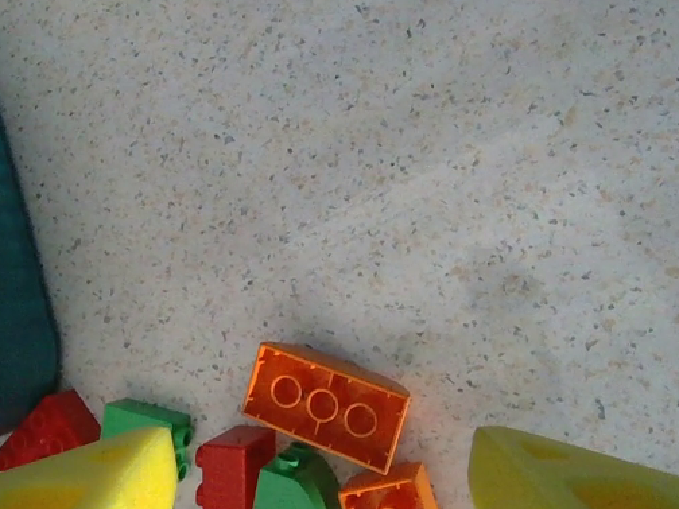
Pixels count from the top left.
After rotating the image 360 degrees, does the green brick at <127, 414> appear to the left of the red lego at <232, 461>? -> yes
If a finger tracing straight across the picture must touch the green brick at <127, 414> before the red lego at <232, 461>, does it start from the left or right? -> left
